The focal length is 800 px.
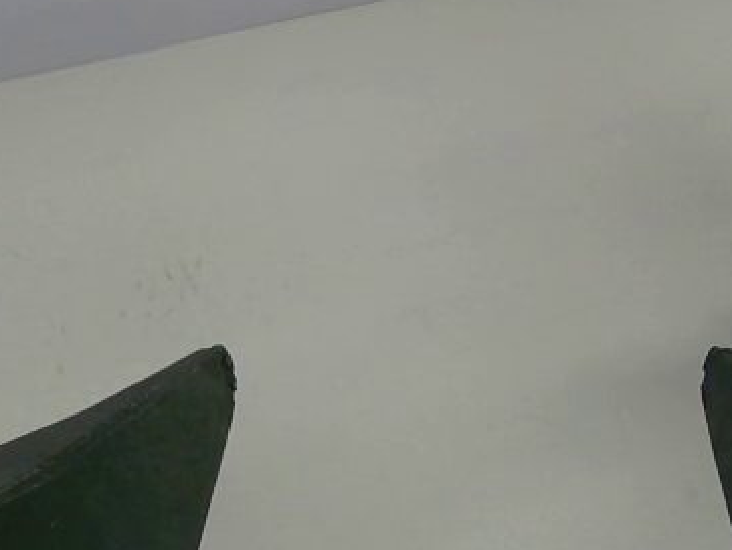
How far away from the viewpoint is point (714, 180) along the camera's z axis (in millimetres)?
546

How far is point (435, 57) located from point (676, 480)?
14.78 inches

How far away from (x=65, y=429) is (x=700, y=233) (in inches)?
19.52

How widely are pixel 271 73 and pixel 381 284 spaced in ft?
0.716

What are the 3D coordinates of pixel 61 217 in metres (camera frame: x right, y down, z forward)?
(-0.205, -0.039, 0.572)

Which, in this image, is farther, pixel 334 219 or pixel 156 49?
pixel 156 49

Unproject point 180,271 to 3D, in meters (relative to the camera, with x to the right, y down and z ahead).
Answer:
(-0.119, -0.002, 0.538)

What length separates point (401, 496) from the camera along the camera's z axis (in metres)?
0.441

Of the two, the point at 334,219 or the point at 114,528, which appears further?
the point at 334,219

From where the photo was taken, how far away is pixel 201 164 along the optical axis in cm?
58.9

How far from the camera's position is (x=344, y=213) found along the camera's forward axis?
0.555 m

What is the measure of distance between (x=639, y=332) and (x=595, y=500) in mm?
115

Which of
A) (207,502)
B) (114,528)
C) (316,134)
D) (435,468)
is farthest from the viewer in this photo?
(316,134)

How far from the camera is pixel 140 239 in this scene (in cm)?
55.6

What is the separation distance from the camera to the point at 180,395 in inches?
5.04

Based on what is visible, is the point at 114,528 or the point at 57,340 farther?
the point at 57,340

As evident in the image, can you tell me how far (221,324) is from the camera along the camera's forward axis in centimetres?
51.3

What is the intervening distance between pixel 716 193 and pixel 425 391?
0.846ft

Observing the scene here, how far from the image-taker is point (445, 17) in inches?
26.11

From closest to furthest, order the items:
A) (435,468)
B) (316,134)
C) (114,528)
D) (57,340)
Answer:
(114,528) < (435,468) < (57,340) < (316,134)

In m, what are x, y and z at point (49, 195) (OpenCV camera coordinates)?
(-0.217, -0.056, 0.584)

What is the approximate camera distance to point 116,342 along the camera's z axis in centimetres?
51.2

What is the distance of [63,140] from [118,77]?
0.231 ft
